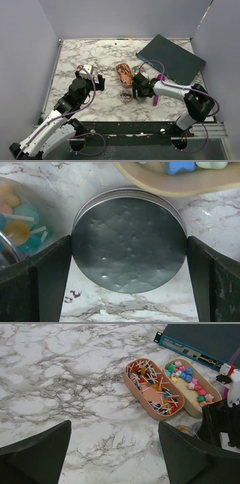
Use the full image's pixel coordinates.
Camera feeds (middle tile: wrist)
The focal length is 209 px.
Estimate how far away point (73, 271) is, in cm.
18.2
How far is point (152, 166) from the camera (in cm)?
12.9
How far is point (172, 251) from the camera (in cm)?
14.3
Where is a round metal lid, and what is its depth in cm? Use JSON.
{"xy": [127, 240], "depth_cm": 13.9}
